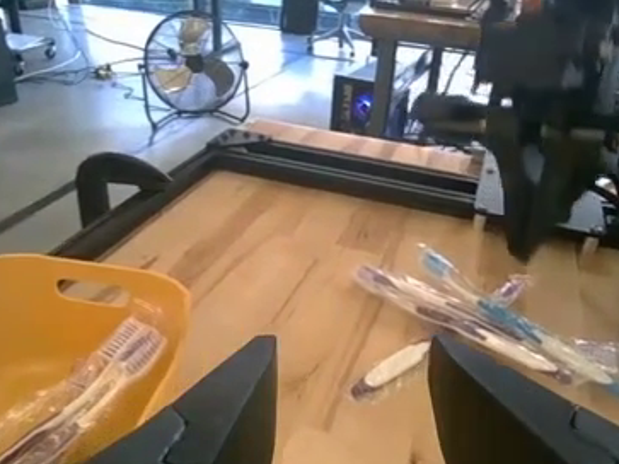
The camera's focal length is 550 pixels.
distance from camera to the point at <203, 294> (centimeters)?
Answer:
I'd say 44.5 cm.
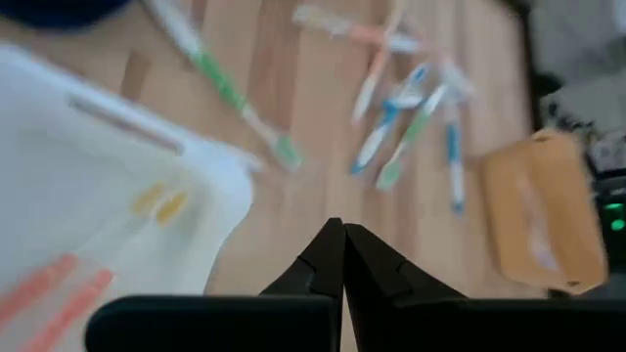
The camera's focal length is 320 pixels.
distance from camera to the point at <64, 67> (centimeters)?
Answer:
I'd say 20.2 cm.
